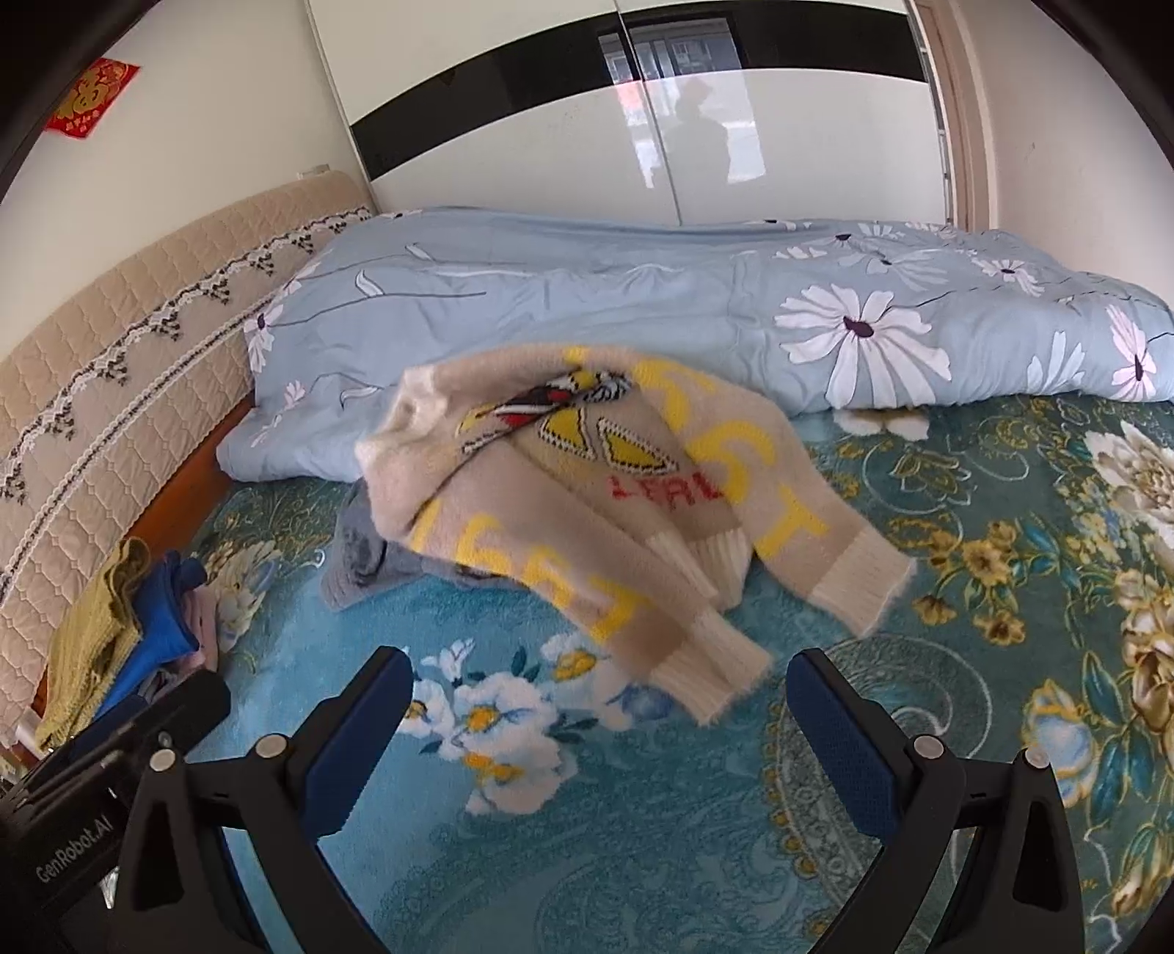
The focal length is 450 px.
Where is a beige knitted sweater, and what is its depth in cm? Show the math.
Position in the image: (588, 492)
Edge pixels: (571, 621), (711, 375)
Apparent size = √((711 - 571)² + (621 - 375)²) = 283 px
Physical size ≈ 20.1 cm
Distance from the camera = focal length × physical size / apparent size = 450 × 20.1 / 283 = 32.0 cm
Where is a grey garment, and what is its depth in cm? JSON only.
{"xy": [360, 558], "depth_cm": 39.8}
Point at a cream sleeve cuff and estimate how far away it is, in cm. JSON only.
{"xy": [705, 676], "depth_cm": 24.1}
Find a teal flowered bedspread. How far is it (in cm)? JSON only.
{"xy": [558, 823], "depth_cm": 21.7}
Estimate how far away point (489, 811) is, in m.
0.231
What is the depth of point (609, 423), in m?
0.307
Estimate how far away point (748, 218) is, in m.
1.181
